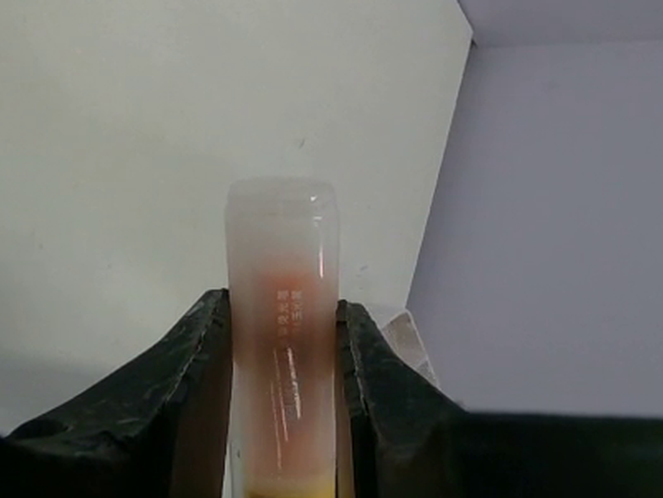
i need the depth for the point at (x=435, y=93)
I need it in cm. I'd estimate 78.9 centimeters.
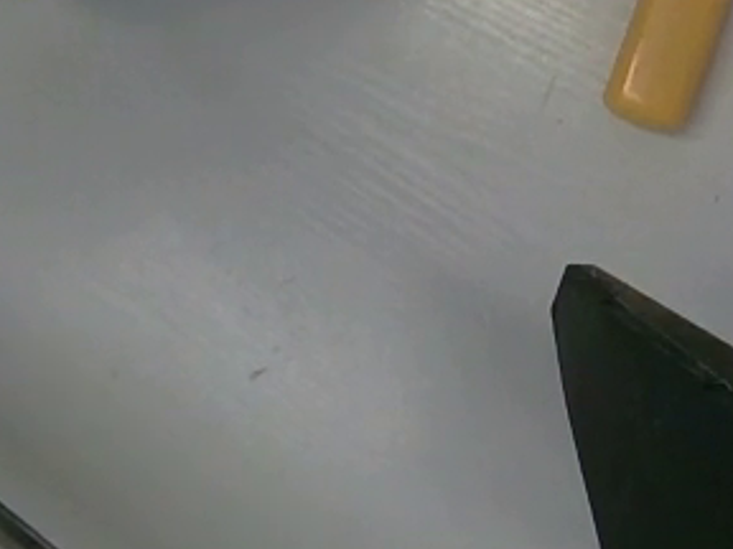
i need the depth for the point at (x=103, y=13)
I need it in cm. I'd estimate 35.2 centimeters.
